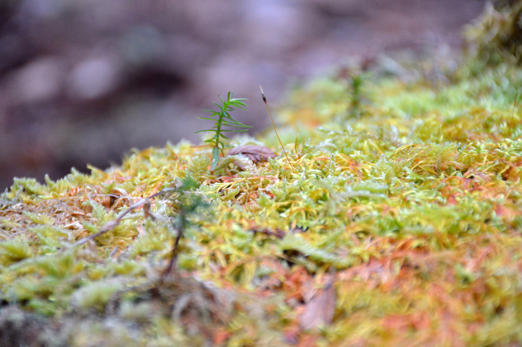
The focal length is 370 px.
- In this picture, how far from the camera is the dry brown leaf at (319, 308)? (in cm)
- approximately 11.6 cm
